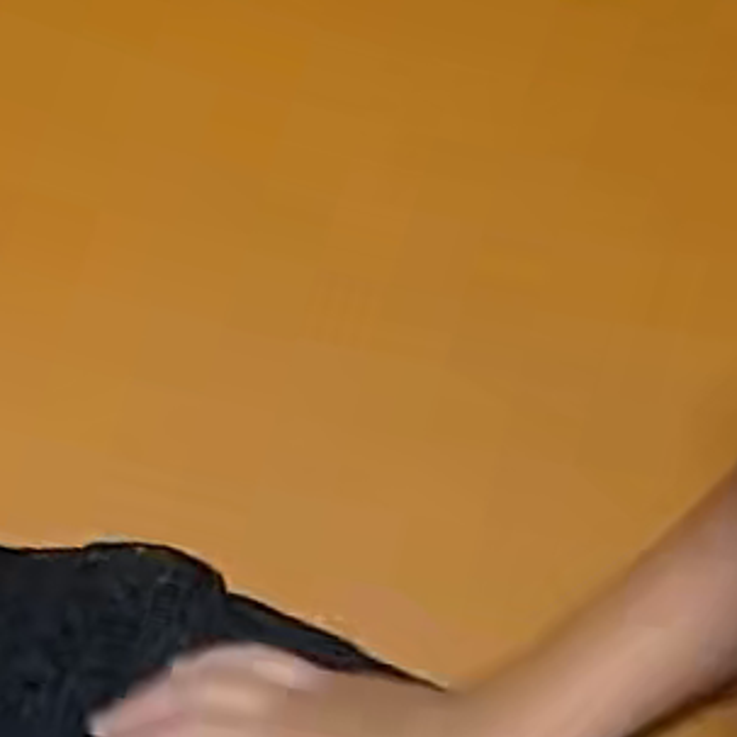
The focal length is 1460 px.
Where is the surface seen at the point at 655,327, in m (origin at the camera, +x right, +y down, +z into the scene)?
(0.163, -0.024, 0.828)

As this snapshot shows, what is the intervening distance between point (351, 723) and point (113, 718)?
0.086 meters

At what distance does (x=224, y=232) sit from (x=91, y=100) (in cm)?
10.0

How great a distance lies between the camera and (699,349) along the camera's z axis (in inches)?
32.70

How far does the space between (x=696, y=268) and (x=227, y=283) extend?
0.263 meters

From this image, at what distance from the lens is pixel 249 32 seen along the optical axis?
0.742m

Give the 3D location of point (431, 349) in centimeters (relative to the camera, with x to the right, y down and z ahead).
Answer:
(3.6, -1.1, 83.3)

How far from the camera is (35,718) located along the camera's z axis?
0.507 metres

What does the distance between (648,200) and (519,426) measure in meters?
0.152

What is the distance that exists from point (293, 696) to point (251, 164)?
1.162 feet

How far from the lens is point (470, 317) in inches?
32.48

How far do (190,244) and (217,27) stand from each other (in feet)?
0.389

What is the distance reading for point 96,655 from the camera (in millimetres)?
520

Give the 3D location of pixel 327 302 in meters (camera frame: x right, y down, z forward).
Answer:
(-0.023, -0.037, 0.816)

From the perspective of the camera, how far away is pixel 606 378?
2.748 feet

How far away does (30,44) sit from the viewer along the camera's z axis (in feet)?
2.404

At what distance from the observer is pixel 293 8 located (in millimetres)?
740

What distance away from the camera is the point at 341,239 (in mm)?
797

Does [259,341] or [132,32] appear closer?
[132,32]
